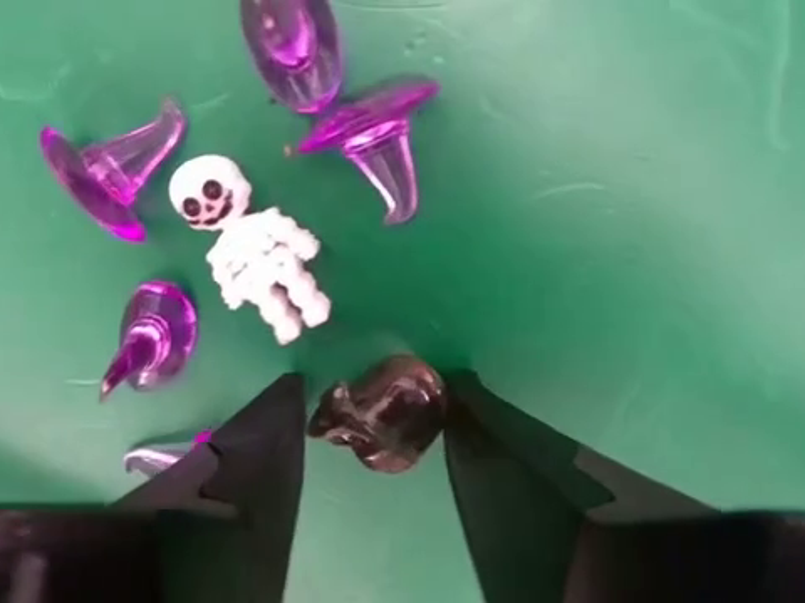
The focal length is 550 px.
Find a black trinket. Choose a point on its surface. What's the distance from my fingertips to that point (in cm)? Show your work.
Where the fingertips would meet: pixel (378, 396), depth ≈ 10.9 cm
Black trinket: pixel (381, 411), depth ≈ 9.5 cm
Forward = object depth − fingertip depth = 9.5 − 10.9 = -1.4 cm
Right of the fingertips ≈ -0.1 cm
Down from the fingertips ≈ 0.0 cm
Straight-line distance = √(forward² + right² + down²) = √((-1.4)² + (-0.1)² + 0.0²) = 1.4 cm
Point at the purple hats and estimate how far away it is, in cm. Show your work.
Location: (361, 134)
Edges: (361, 173), (435, 82)
Size in the image = √((435 − 361)² + (173 − 82)²) = 117 px
True size ≈ 1.9 cm
Depth = focal length × true size / size in the image = 550 × 1.9 / 117 = 8.9 cm
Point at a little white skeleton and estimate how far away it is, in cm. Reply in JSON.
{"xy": [254, 252], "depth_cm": 9.5}
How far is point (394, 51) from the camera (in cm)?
8.7
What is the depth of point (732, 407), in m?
0.097
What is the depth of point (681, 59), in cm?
8.3
